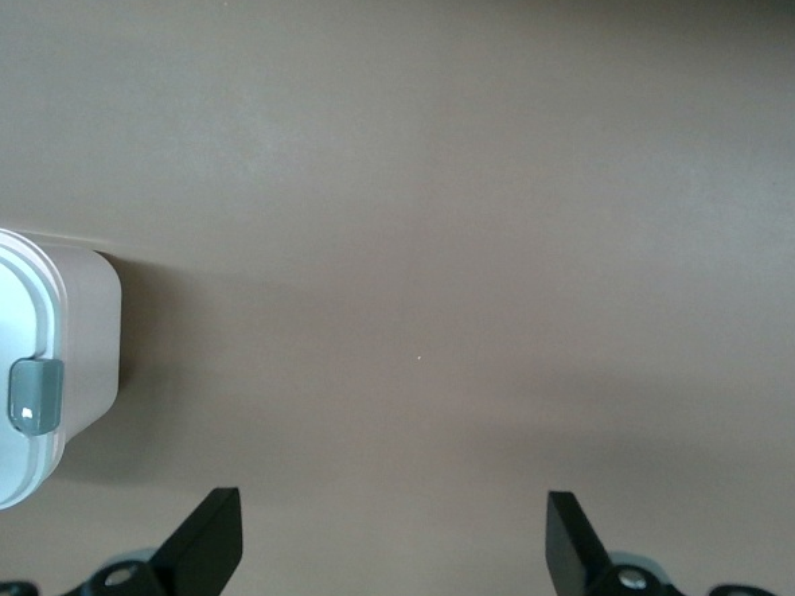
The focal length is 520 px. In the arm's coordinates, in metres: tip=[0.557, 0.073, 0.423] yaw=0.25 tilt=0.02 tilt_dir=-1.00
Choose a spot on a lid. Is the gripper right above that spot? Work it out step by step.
Lid: at (31, 366)
Going straight down, the gripper lands at: (418, 319)
Offset right in the image ≈ -0.325 m
Offset up in the image ≈ -0.015 m
Image right, in the arm's axes = (cos(yaw), sin(yaw)) = (cos(0.25), sin(0.25)) = (0.969, 0.247)
Image up, in the arm's axes = (-sin(yaw), cos(yaw)) = (-0.247, 0.969)
Move = offset right * image right + offset up * image up = -0.325 * (0.969, 0.247) + (-0.015) * (-0.247, 0.969) = (-0.311, -0.095) m
Target = tip + move = (0.557, 0.073) + (-0.311, -0.095) = (0.246, -0.022) m
Distance to move = sqrt((-0.311)^2 + (-0.095)^2) = 0.325 m
Lined up (within 0.02 m)? 0.325 >= 0.02, so no
